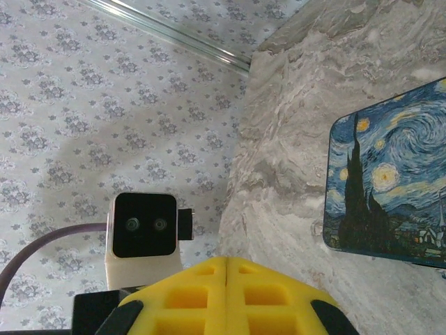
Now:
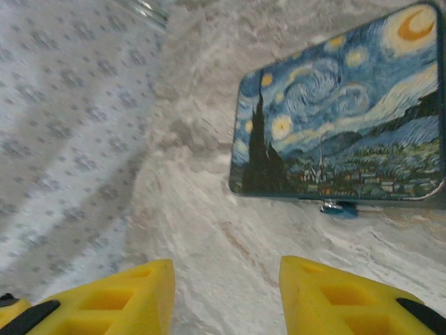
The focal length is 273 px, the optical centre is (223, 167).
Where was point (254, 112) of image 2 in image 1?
[349, 159]
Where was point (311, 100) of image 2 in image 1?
[422, 148]
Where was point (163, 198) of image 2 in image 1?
[248, 239]
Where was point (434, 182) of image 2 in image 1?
out of view
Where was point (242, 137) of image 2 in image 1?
[336, 186]
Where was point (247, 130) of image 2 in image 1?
[342, 179]
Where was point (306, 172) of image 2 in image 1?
[422, 232]
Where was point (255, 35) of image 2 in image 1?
[343, 73]
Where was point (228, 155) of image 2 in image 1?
[318, 200]
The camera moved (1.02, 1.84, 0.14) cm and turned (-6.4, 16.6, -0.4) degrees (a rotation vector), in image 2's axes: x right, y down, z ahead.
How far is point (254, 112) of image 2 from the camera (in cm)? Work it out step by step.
Match in image 1: (349, 159)
Lens distortion: small
With the camera's turn undone = (349, 159) rotated by (6.4, -16.6, 0.4) degrees = (263, 131)
Shift in y = 131 - 112 = 19 px
Pixels from centre = 131 - 167 = -36 px
Depth = (focal length * move down - pixels from centre * move ahead) / shift = (273 * 1.84 - (-36) * 0.14) / 19 = (502.32 - (-5.04)) / 19 = 507.36 / 19 = 26.7 cm
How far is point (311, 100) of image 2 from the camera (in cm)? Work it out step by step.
Match in image 1: (422, 148)
Lens distortion: small
With the camera's turn undone = (422, 148) rotated by (6.4, -16.6, 0.4) degrees = (321, 123)
Shift in y = 123 - 100 = 23 px
Pixels from centre = 123 - 167 = -44 px
Depth = (focal length * move down - pixels from centre * move ahead) / shift = (273 * 1.84 - (-44) * 0.14) / 23 = (502.32 - (-6.16)) / 23 = 508.48 / 23 = 22.1 cm
